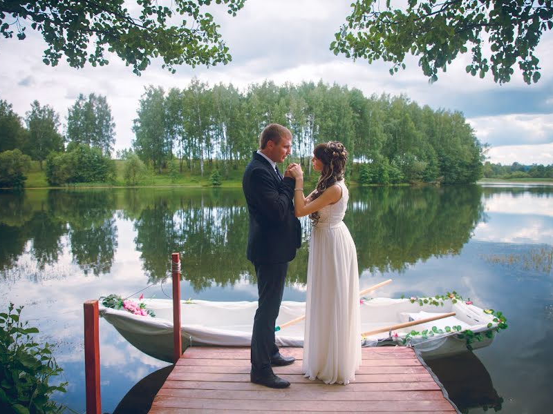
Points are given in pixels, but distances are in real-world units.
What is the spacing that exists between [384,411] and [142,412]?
3.42 metres

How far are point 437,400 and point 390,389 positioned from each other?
0.38 meters

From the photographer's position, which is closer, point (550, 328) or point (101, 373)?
point (101, 373)

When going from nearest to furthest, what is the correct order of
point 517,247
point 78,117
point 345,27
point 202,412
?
point 202,412 → point 345,27 → point 517,247 → point 78,117

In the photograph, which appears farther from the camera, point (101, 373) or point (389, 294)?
point (389, 294)

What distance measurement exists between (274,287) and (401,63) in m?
3.66

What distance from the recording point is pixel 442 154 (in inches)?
2153

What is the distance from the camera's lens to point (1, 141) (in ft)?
165

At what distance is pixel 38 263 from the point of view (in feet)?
41.2

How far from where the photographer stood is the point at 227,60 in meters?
5.83

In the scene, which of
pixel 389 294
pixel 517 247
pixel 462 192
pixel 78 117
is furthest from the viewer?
pixel 78 117

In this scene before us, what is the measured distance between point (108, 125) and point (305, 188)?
36.6 meters

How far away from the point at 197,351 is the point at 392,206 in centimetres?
2597

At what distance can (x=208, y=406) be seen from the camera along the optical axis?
10.4 feet

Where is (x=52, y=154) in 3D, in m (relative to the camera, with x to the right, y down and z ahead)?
(-26.53, -6.27, 47.24)

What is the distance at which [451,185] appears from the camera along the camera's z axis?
54.4 m

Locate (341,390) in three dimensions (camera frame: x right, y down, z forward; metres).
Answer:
(0.55, 1.56, 3.36)

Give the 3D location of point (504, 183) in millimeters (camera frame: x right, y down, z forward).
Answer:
(39824, -4049, 68901)

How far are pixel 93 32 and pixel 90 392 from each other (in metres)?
4.06

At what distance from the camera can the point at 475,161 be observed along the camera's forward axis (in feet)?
188

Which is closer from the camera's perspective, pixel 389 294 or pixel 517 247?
pixel 389 294

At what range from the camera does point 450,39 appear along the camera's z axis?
446cm

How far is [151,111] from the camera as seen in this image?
164 ft
